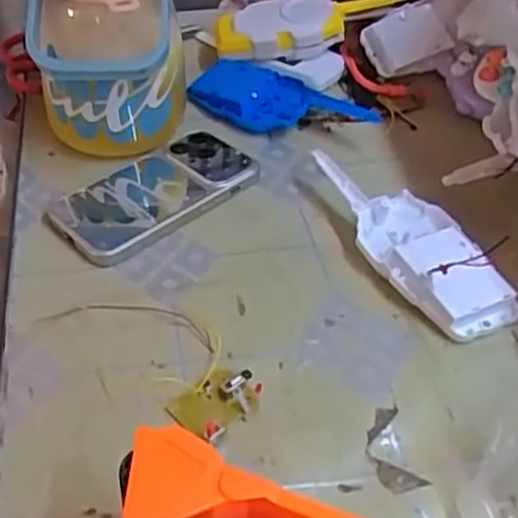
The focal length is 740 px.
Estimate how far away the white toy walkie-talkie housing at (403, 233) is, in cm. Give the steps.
Edge pixels: (314, 150), (502, 328)
Actual span ≈ 16.6 cm
Span in pixels = √((502 - 314)² + (328 - 150)²) = 259 px
Depth = focal length · actual span / span in pixels = 740 · 16.6 / 259 = 47.4 cm
